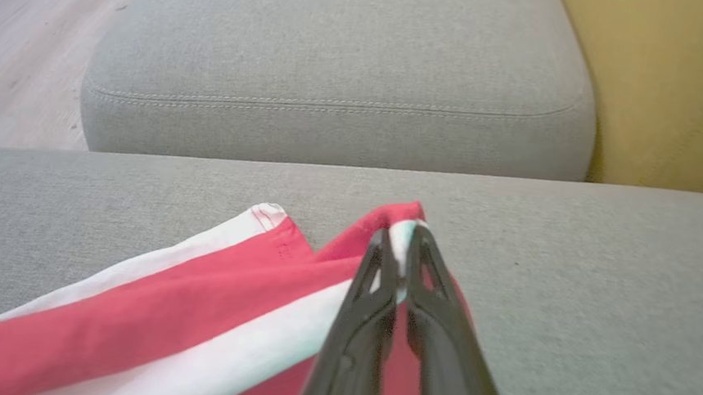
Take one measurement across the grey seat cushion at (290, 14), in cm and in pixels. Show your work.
Physical span ≈ 50.1 cm
Endpoints: (129, 5), (572, 32)
Apparent span = √((572 − 129)² + (32 − 5)²) = 444 px
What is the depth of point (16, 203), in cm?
25.6
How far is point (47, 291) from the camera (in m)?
0.213
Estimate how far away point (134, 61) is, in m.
0.396
